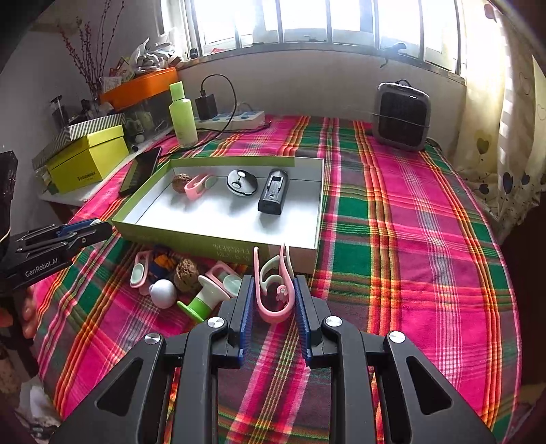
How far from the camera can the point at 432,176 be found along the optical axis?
0.280 metres

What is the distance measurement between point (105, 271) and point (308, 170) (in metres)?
0.294

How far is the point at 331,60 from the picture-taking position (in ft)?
1.409

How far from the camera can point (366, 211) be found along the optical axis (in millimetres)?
230

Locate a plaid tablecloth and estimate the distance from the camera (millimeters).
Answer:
(409, 222), 212 millimeters

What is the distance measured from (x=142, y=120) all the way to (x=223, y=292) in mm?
651

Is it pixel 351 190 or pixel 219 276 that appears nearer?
pixel 219 276

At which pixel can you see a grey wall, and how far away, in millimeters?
(307,85), 504 millimeters

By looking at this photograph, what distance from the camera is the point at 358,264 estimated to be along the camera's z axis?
0.597 feet

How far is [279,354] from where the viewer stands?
13.6 cm

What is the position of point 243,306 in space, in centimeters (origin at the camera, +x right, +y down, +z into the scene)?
(-1.3, 3.5, 9.1)

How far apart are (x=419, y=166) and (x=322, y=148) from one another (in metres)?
0.187

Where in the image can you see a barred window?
(307, 20)

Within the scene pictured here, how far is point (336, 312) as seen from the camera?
0.503ft

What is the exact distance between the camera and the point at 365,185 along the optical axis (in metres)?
0.266

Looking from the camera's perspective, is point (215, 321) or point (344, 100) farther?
point (344, 100)

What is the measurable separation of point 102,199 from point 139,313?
306 millimetres

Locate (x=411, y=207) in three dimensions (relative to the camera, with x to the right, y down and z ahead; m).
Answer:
(0.182, -0.028, 0.229)

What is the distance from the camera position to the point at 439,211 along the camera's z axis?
21.9 cm
